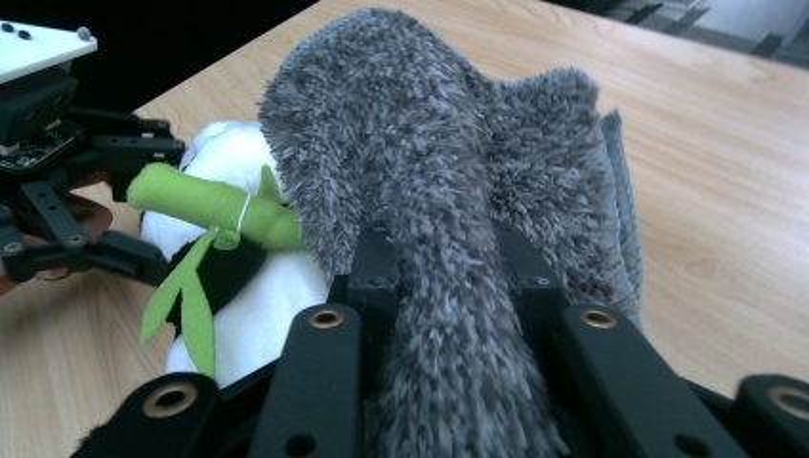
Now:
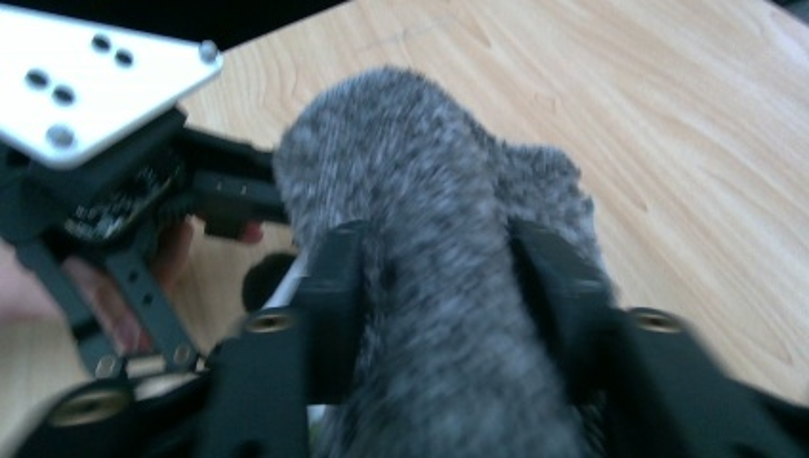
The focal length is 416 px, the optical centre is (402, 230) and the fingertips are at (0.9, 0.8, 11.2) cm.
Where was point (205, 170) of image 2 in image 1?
[100, 134]
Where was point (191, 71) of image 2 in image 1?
[72, 44]
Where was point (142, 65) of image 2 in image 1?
[37, 40]
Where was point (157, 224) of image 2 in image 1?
[67, 171]
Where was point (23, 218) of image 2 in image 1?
out of view
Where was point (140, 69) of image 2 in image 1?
[35, 42]
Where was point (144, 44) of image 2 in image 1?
[37, 29]
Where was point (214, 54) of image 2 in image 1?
[88, 34]
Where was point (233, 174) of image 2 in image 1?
[125, 135]
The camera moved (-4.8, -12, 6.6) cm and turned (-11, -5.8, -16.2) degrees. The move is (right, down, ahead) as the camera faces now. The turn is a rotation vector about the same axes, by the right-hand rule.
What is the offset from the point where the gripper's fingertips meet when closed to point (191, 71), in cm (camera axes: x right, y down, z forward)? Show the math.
In image 1: (72, 44)
Lens distortion: small
Corrected for the turn = (72, 44) rotated by (11, 5.8, 16.2) degrees = (176, -132)
Shift in y = -132 - 71 = -203 px
Pixels from centre = -132 - 230 = -362 px
Depth = (focal length * move down - pixels from centre * move ahead) / shift = (416 * (-12) - (-362) * 6.6) / (-203) = (-4992 - (-2389.2)) / (-203) = -2602.8 / (-203) = 12.8 cm
Right of the camera = (x - centre x) * depth / focal length = (191 - 402) * 12.8 / 416 = -6.5 cm
Down from the camera = (y - centre y) * depth / focal length = (71 - 230) * 12.8 / 416 = -4.9 cm
From the fingertips = (right, down, depth) - fingertips = (-6.5, -4.9, 12.8) - (0.9, 0.8, 11.2) = (-7.4, -5.7, 1.6) cm
Would the fingertips close on that exact spot? no
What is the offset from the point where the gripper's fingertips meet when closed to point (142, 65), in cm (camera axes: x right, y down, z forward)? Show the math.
In image 1: (37, 40)
Lens distortion: small
Corrected for the turn = (37, 40) rotated by (11, 5.8, 16.2) degrees = (143, -145)
Shift in y = -145 - 65 = -210 px
Pixels from centre = -145 - 230 = -375 px
Depth = (focal length * move down - pixels from centre * move ahead) / shift = (416 * (-12) - (-375) * 6.6) / (-210) = (-4992 - (-2475)) / (-210) = -2517 / (-210) = 12.0 cm
Right of the camera = (x - centre x) * depth / focal length = (142 - 402) * 12.0 / 416 = -7.5 cm
Down from the camera = (y - centre y) * depth / focal length = (65 - 230) * 12.0 / 416 = -4.8 cm
From the fingertips = (right, down, depth) - fingertips = (-7.5, -4.8, 12.0) - (0.9, 0.8, 11.2) = (-8.4, -5.6, 0.8) cm
Would the fingertips close on that exact spot? no
